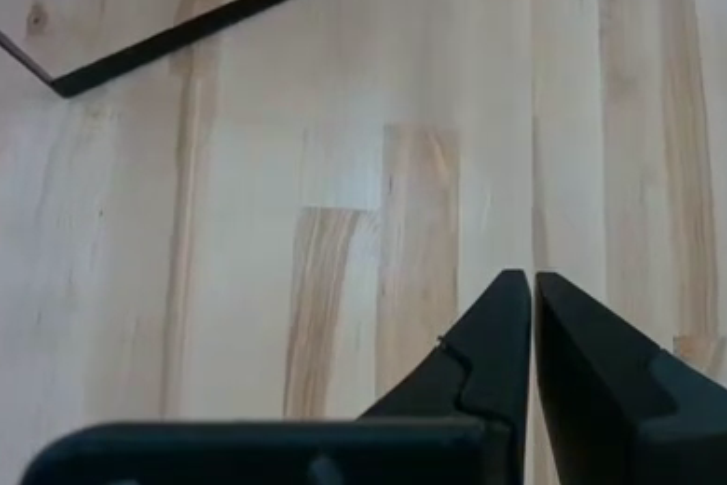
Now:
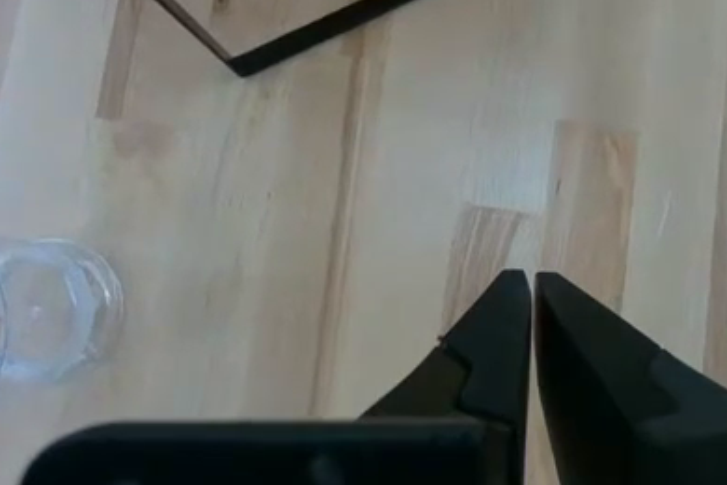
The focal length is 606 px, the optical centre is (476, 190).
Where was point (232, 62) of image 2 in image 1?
[53, 83]
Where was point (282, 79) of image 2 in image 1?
[109, 99]
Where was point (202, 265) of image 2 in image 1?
[29, 289]
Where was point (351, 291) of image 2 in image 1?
[195, 299]
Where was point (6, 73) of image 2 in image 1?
out of view
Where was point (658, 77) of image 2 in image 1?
[473, 83]
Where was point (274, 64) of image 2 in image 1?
[100, 85]
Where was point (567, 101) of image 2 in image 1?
[394, 108]
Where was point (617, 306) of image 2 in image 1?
[453, 288]
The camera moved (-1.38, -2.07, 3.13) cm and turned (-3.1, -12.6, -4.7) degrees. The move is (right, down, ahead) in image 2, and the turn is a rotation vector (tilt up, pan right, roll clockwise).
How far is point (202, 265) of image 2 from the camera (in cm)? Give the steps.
Same point in image 1: (29, 289)
Lens distortion: small
With the camera's turn undone = (29, 289) rotated by (3.1, 12.6, 4.7) degrees = (206, 218)
Parallax in y = 218 − 265 = -47 px
Pixels from centre = 218 − 190 = 28 px
Depth = (focal length × move down − pixels from centre × move ahead) / parallax = (606 × (-2.07) − 28 × 3.13) / (-47) = (-1254.42 − 87.64) / (-47) = -1342.06 / (-47) = 28.6 cm
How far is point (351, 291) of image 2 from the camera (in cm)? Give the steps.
Same point in image 1: (195, 299)
Lens distortion: small
With the camera's turn undone = (195, 299) rotated by (3.1, 12.6, 4.7) degrees = (340, 242)
Parallax in y = 242 − 291 = -49 px
Pixels from centre = 242 − 190 = 52 px
Depth = (focal length × move down − pixels from centre × move ahead) / parallax = (606 × (-2.07) − 52 × 3.13) / (-49) = (-1254.42 − 162.76) / (-49) = -1417.18 / (-49) = 28.9 cm
